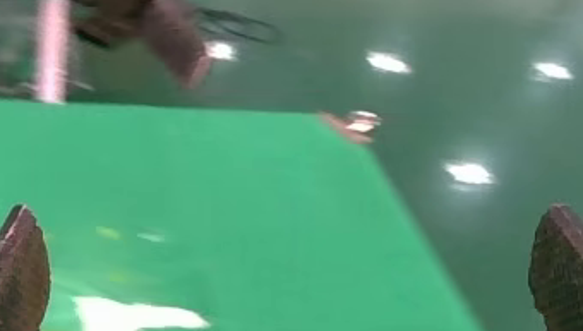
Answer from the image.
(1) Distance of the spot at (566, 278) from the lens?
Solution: 13.5 centimeters
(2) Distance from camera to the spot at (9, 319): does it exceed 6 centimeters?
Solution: yes
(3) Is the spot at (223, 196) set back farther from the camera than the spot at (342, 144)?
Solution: no
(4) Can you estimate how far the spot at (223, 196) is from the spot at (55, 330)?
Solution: 25.6 centimeters
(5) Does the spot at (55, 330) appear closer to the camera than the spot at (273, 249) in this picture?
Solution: yes
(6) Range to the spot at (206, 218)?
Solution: 77.0 centimeters
